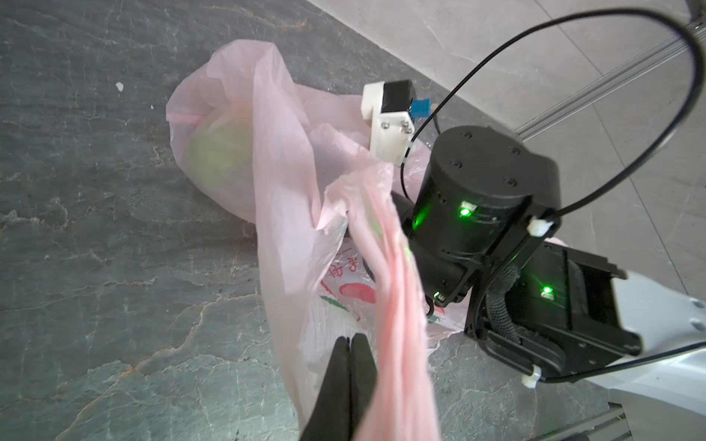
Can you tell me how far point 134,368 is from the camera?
0.212m

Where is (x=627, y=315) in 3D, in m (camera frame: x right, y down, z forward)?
(0.161, 0.052, 0.151)

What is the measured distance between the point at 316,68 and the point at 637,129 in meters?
0.823

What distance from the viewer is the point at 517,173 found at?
0.134 m

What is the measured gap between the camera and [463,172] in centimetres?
13.4

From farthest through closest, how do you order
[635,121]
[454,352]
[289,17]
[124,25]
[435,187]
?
[635,121] > [289,17] > [454,352] > [124,25] > [435,187]

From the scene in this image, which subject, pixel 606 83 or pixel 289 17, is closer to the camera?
pixel 289 17

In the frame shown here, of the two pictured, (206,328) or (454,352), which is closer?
(206,328)

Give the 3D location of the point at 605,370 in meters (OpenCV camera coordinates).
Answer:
(0.153, 0.085, 0.157)

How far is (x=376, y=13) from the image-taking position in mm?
527

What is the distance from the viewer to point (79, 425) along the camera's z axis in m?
0.189

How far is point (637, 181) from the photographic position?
2.063ft

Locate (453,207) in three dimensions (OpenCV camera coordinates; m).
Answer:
(0.056, -0.007, 0.140)

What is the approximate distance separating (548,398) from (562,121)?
738 millimetres

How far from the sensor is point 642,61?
2.054 feet

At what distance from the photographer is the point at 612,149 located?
0.676 metres

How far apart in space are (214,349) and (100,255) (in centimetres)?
12.6

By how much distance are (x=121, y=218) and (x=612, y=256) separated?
986 millimetres

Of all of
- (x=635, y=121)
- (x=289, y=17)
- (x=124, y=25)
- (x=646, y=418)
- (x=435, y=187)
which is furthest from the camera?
(x=635, y=121)

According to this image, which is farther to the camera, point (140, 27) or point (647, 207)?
point (647, 207)

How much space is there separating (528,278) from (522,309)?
21 millimetres

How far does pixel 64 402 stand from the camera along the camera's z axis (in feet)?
0.620

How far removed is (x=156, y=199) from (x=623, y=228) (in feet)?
3.189
